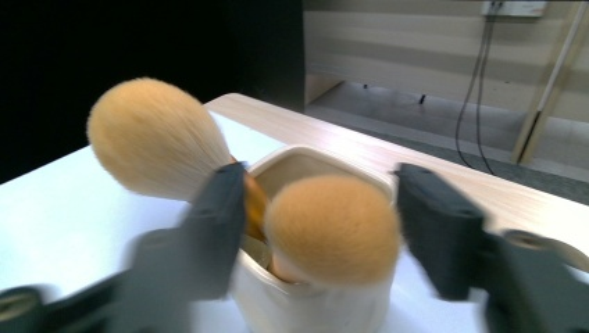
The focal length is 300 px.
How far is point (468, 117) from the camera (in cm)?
137.2
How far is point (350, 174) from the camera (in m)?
0.166
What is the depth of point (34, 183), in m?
0.387
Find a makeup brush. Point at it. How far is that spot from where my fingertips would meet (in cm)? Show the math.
Where the fingertips would meet: pixel (317, 183), depth ≈ 11.2 cm
Makeup brush: pixel (159, 143), depth ≈ 11.0 cm
Ahead = object depth − fingertip depth = 11.0 − 11.2 = -0.2 cm
Right of the fingertips ≈ -5.8 cm
Down from the fingertips ≈ -1.5 cm
Distance = √(ahead² + right² + down²) = √((-0.2)² + (-5.8)² + (-1.5)²) = 6.0 cm
